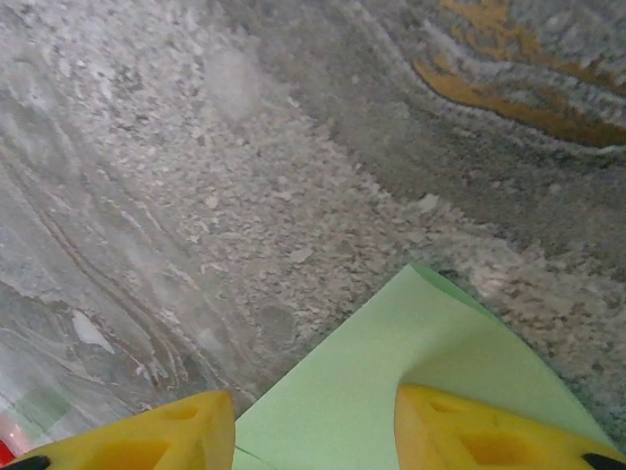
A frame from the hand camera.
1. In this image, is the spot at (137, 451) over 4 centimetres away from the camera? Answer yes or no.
yes
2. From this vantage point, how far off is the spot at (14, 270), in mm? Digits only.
173
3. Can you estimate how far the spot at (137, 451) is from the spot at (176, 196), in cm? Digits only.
5.3
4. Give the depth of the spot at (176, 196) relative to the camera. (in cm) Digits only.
10.0
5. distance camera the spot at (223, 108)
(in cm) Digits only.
8.1
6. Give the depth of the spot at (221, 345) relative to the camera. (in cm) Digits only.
12.1
